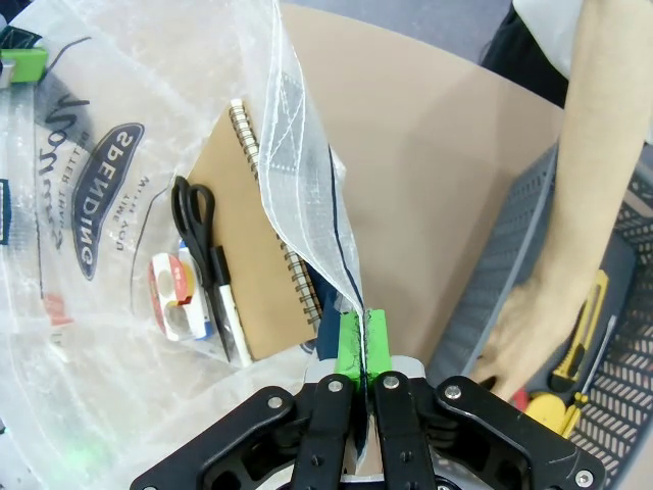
<question>what's the real distance the yellow utility knife seen at (578, 339) to the spot at pixel (611, 245)</question>
<answer>about 12.9 cm</answer>
<question>If I'm looking through this camera, how far away is the yellow utility knife seen at (578, 339)?</question>
<answer>about 35.1 cm</answer>
<question>What is the distance between the spot at pixel (636, 286) and the spot at pixel (370, 155), measured point to point?</question>
<answer>about 37.8 cm</answer>
<question>What is the direct line distance between the spot at pixel (414, 251) and the spot at pixel (341, 110)?</question>
<answer>about 18.1 cm</answer>
